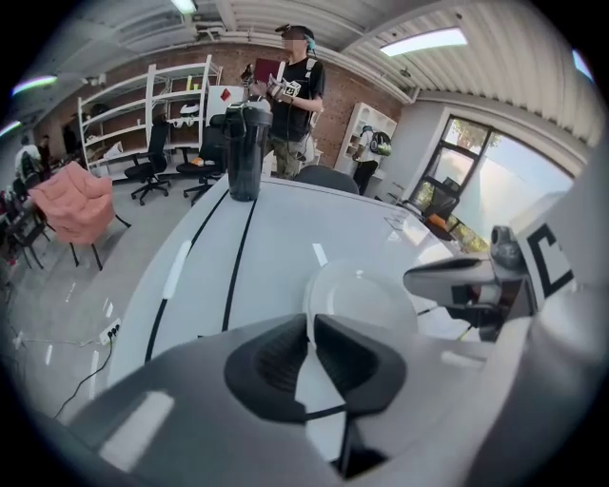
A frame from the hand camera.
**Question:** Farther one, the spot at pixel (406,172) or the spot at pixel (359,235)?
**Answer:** the spot at pixel (406,172)

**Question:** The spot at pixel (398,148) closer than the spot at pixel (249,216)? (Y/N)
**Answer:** N

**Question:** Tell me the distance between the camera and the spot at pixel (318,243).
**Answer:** approximately 26 cm

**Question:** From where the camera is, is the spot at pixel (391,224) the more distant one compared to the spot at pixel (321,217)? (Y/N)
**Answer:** Y

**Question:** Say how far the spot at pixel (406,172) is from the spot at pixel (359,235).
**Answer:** approximately 332 cm

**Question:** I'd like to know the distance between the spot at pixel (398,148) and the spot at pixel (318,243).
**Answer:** approximately 378 cm

